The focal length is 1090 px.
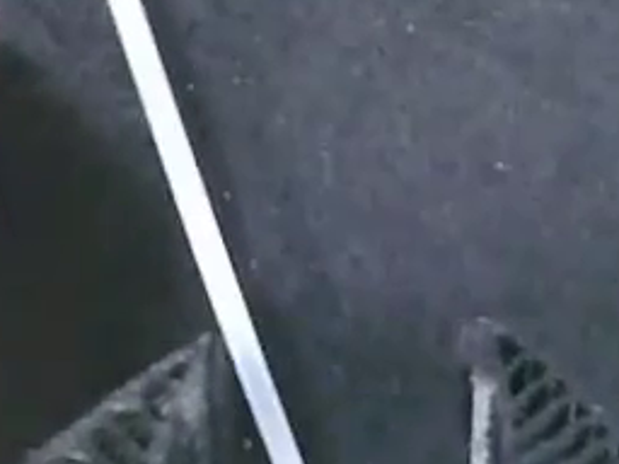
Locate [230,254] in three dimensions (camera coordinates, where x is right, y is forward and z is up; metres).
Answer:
(-0.011, 0.149, -0.003)

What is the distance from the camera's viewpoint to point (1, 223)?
148 millimetres

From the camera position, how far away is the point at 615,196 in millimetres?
150

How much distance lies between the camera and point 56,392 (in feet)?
0.49

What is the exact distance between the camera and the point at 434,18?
14.8cm

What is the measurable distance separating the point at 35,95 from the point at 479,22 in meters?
0.06

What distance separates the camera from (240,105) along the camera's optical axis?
5.81 inches

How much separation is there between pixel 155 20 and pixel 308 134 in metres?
0.03

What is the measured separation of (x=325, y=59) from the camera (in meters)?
0.15

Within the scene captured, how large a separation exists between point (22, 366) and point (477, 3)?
79 millimetres

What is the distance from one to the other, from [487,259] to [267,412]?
0.04 m

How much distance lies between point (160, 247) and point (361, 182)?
2.9 centimetres

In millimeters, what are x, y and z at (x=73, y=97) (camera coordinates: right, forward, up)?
(-31, 148, 18)

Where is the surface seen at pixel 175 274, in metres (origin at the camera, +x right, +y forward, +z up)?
(-0.018, 0.149, -0.006)

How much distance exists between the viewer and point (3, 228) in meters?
0.15

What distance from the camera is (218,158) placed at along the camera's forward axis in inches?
5.82

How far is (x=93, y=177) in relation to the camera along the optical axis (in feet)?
0.49

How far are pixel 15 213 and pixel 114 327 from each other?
0.02m
